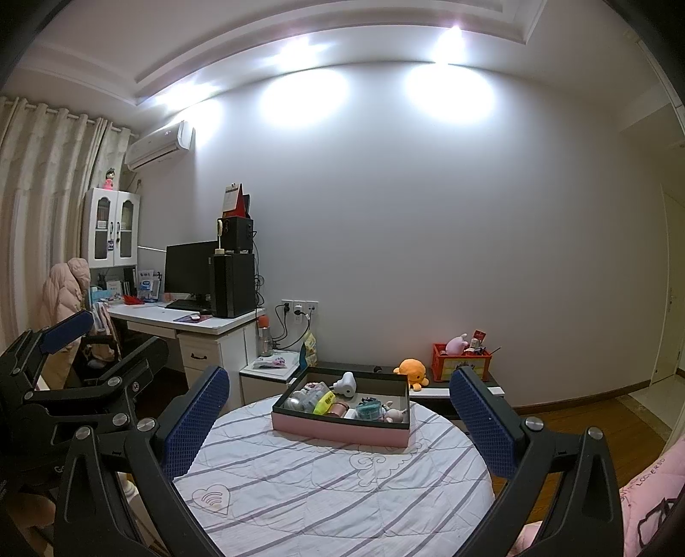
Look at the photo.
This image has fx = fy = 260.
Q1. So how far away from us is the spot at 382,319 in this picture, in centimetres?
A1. Roughly 157.5 centimetres from the viewpoint.

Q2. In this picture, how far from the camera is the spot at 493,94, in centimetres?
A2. 122.3 centimetres from the camera.

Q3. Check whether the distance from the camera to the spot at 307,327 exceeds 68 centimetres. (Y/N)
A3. Y.

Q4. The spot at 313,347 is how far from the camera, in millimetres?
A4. That's 1569 millimetres.

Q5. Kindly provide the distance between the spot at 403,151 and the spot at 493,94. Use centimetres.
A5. About 90.9 centimetres, straight-line.

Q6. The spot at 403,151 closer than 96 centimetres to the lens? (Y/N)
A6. N.

